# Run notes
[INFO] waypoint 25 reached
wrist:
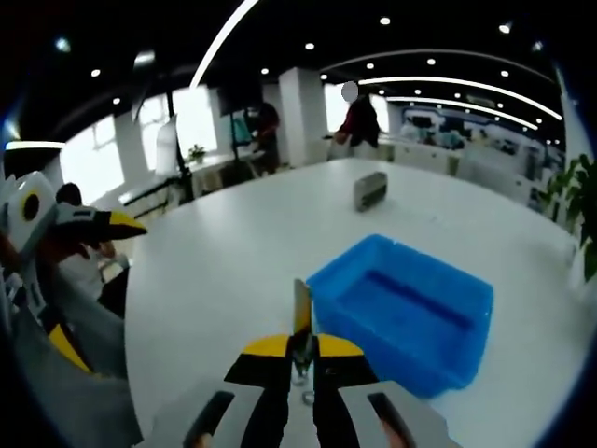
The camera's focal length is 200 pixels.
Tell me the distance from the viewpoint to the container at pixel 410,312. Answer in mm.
190
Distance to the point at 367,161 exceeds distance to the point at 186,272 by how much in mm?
736
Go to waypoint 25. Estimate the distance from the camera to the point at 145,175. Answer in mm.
3160
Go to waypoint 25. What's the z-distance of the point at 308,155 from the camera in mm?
3839
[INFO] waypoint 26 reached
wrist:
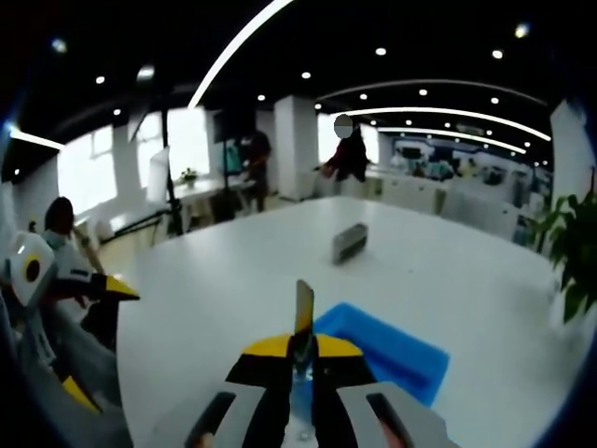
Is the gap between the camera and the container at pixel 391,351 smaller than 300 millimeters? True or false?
True
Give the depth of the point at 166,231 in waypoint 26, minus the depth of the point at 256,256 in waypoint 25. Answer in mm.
1463
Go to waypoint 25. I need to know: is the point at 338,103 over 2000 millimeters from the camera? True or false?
True
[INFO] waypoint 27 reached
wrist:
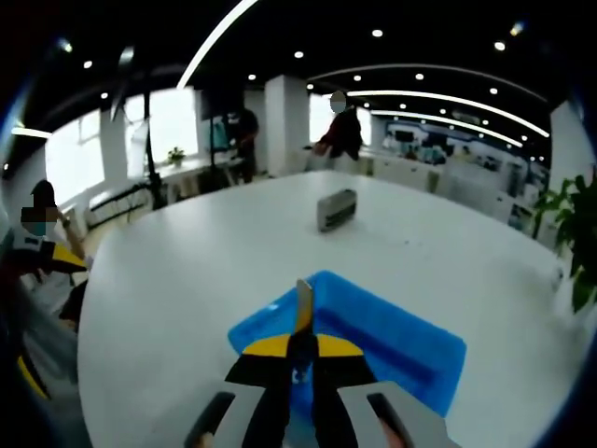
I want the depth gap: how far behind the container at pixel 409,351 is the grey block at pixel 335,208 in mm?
245
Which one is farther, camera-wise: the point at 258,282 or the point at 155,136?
point at 155,136
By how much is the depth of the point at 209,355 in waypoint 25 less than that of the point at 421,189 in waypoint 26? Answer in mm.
1955
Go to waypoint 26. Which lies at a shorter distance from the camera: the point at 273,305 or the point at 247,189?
point at 273,305
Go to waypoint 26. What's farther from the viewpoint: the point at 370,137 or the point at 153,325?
point at 370,137
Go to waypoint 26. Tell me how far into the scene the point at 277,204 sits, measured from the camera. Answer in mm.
4098
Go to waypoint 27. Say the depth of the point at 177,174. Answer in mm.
1712
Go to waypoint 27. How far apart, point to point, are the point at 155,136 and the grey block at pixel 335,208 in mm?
4454
